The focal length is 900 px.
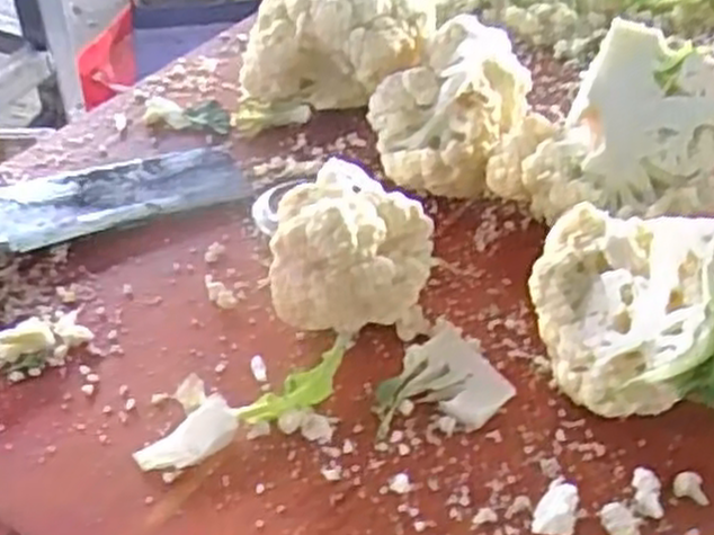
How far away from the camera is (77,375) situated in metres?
0.48

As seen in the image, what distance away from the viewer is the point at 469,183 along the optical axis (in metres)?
0.57

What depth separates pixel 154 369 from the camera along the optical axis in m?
0.48

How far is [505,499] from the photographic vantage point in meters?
0.42

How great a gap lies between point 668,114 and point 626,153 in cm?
3.3

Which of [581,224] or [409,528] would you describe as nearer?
[409,528]

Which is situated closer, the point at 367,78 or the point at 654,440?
the point at 654,440

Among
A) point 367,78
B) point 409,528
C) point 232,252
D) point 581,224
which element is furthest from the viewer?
point 367,78

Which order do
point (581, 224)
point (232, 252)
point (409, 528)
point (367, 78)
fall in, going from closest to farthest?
1. point (409, 528)
2. point (581, 224)
3. point (232, 252)
4. point (367, 78)

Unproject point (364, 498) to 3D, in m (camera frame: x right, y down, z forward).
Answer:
(0.003, 0.109, 0.421)

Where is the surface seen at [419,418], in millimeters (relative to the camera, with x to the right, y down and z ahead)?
(31, 76, 455)

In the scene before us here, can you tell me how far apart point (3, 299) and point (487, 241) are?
0.29 m

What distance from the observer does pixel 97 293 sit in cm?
53.0

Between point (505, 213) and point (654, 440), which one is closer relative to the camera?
point (654, 440)

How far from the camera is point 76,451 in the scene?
442 mm

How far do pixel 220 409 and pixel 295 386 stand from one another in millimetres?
41

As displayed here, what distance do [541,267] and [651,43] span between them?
17.5 cm

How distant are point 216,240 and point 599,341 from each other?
0.811 feet

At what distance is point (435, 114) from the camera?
0.57 m

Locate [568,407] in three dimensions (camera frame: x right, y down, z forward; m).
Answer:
(0.105, 0.071, 0.463)

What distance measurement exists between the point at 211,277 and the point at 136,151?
165 millimetres

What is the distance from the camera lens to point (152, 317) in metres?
0.52

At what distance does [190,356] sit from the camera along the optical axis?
1.609 feet
